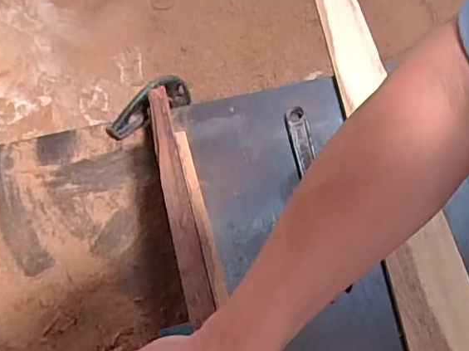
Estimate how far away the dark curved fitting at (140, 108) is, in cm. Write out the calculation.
Endpoints: (106, 130), (188, 86)
Physical size ≈ 11.8 cm
Apparent size = √((188 − 106)² + (130 − 86)²) = 93 px
Focal length ≈ 510 px
Depth = focal length × physical size / apparent size = 510 × 11.8 / 93 = 64.7 cm
